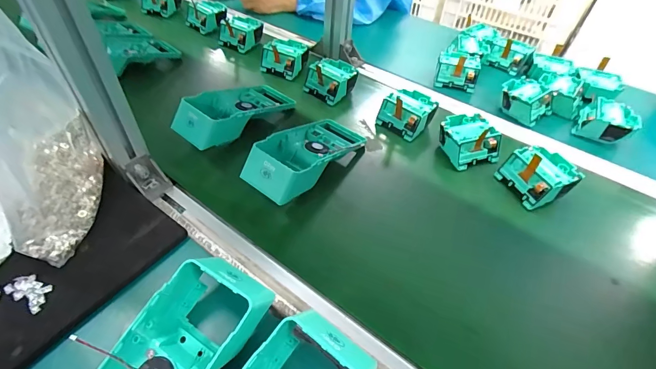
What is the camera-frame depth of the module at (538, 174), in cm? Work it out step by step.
Edge pixels: (514, 150), (561, 197)
True size across the line of sight ≈ 9.2 cm
Apparent size = √((561 - 514)² + (197 - 150)²) = 66 px
Focal length ≈ 350 px
Depth = focal length · true size / apparent size = 350 · 9.2 / 66 = 48.8 cm
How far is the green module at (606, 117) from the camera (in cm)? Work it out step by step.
Edge pixels: (578, 112), (640, 129)
True size across the line of sight ≈ 10.4 cm
Apparent size = √((640 - 578)² + (129 - 112)²) = 64 px
Depth = focal length · true size / apparent size = 350 · 10.4 / 64 = 56.9 cm
